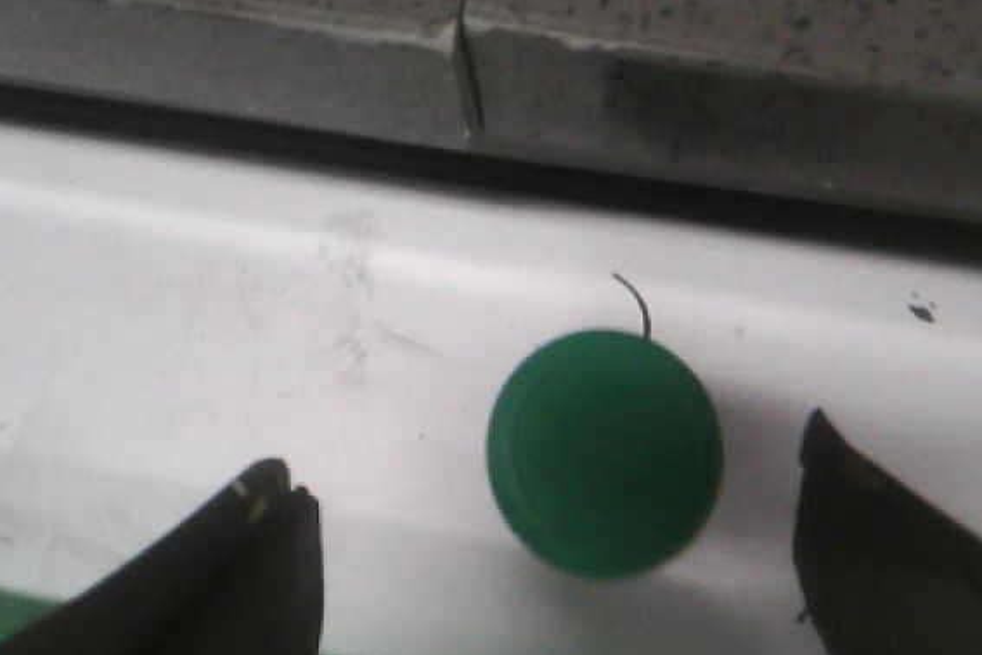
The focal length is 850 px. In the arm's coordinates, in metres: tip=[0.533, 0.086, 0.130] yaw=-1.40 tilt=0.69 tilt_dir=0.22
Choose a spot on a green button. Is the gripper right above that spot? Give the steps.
Green button: at (603, 440)
Spot straight below the gripper: (561, 522)
Error right in the picture ~ 0.006 m
Error up in the picture ~ 0.012 m
Picture right, in the arm's axes = (cos(yaw), sin(yaw)) = (cos(-1.40), sin(-1.40)) = (0.170, -0.985)
Picture up, in the arm's axes = (-sin(yaw), cos(yaw)) = (0.985, 0.170)
Move = error right * picture right + error up * picture up = 0.006 * (0.170, -0.985) + 0.012 * (0.985, 0.170) = (0.013, -0.004) m
Target = tip + move = (0.533, 0.086) + (0.013, -0.004) = (0.546, 0.082) m
Length of the move = sqrt(0.013**2 + (-0.004)**2) = 0.014 m
Lined up (within 0.02 m)? 0.014 < 0.02, so yes
